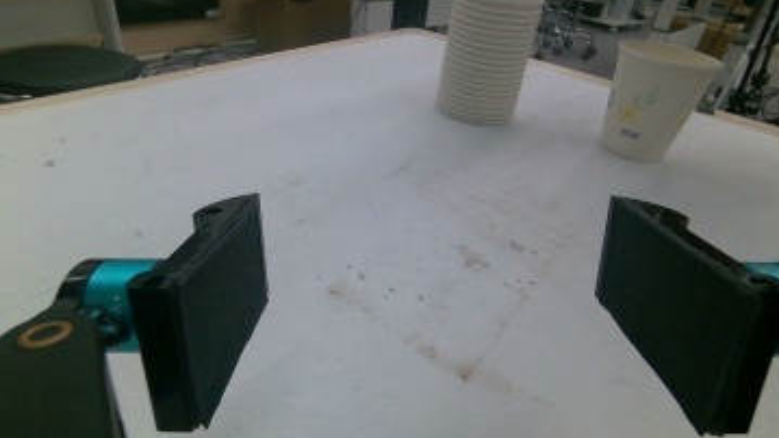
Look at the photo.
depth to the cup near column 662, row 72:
337 millimetres
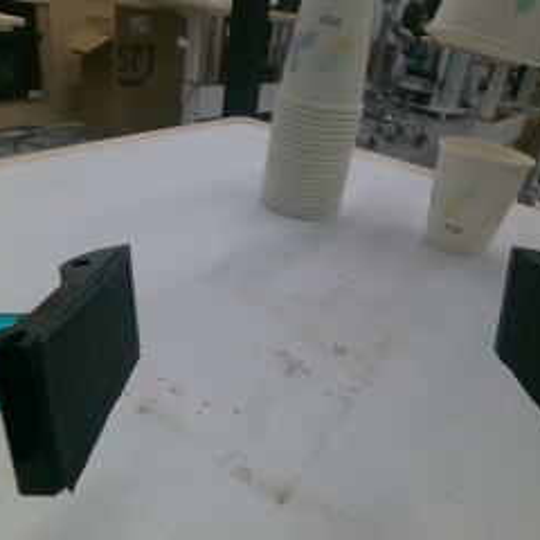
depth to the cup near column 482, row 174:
360 millimetres
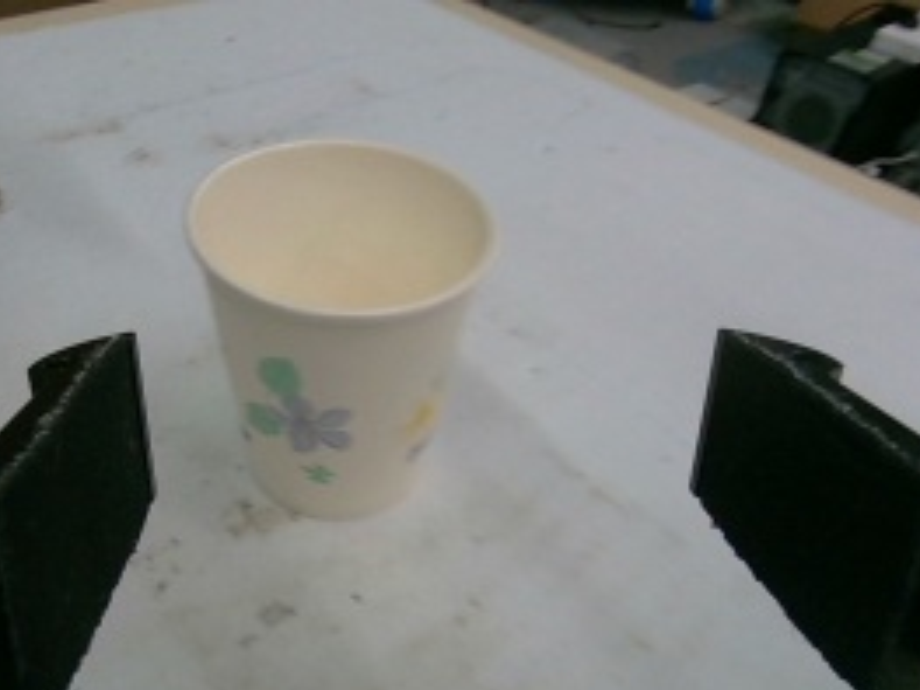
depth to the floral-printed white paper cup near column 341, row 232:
205 millimetres
